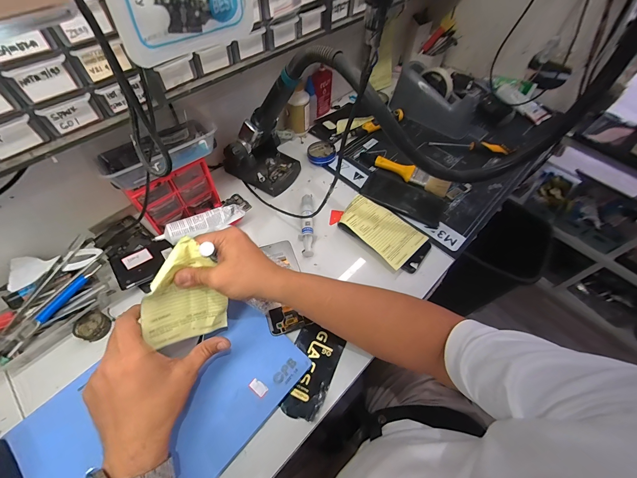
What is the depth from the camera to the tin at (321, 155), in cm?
64.0
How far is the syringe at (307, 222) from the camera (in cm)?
53.3
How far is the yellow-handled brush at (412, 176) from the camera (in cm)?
60.9
